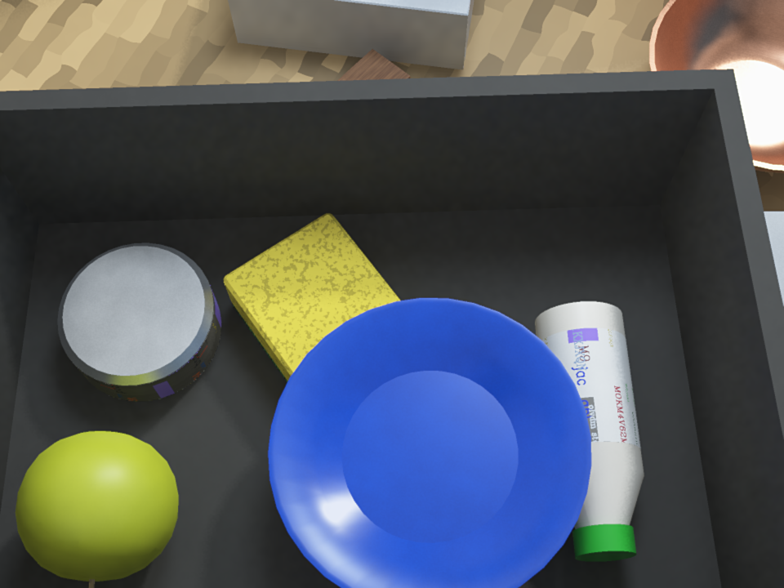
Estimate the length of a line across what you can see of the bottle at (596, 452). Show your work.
Actual span ≈ 13.2 cm
Opposite edges: (575, 302), (612, 560)
Span in the image = √((612 - 575)² + (560 - 302)²) = 261 px
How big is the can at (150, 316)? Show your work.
Actual span ≈ 8.3 cm
Opposite edges: (69, 358), (210, 287)
Span in the image = √((210 - 69)² + (358 - 287)²) = 158 px
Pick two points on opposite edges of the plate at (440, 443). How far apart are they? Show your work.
Actual span ≈ 15.6 cm
Opposite edges: (269, 443), (590, 443)
Span in the image = 590 - 269 = 321 px
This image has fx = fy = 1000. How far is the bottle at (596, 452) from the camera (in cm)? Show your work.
Depth = focal length × actual span / span in the image = 1000 × 13.2 / 261 = 50.6 cm
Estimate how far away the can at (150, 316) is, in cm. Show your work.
Depth = focal length × actual span / span in the image = 1000 × 8.3 / 158 = 52.5 cm
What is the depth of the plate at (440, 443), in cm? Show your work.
Depth = focal length × actual span / span in the image = 1000 × 15.6 / 321 = 48.6 cm
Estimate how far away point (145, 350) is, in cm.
53.2
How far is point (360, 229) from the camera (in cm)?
60.1
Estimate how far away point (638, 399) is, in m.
0.555
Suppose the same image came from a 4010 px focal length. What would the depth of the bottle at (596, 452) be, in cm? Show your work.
Depth = focal length × actual span / span in the image = 4010 × 13.2 / 261 = 202.8 cm
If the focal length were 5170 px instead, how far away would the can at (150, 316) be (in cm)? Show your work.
Depth = focal length × actual span / span in the image = 5170 × 8.3 / 158 = 271.6 cm
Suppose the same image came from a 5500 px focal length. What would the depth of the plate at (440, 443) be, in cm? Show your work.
Depth = focal length × actual span / span in the image = 5500 × 15.6 / 321 = 267.3 cm
